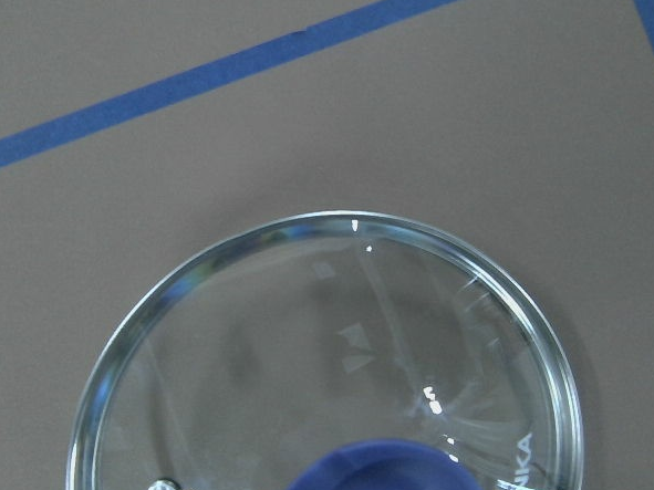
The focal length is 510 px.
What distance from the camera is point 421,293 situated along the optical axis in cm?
19.6

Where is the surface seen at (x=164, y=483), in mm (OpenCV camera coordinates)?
(-61, 90, 193)

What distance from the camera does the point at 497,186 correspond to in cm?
20.0

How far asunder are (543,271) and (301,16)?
137mm

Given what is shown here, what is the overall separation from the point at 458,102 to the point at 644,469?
162mm

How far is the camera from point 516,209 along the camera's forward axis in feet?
0.657

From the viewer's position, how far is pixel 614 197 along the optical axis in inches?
7.94

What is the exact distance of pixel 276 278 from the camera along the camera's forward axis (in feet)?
0.644

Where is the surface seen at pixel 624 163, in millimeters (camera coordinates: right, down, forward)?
(118, -32, 202)

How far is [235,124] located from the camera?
0.645 ft

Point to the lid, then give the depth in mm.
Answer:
[311,348], 197 mm

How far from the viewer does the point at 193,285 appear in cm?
19.5

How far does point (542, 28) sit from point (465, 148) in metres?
0.057

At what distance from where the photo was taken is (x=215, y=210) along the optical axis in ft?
0.644

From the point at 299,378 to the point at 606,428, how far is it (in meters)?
0.122
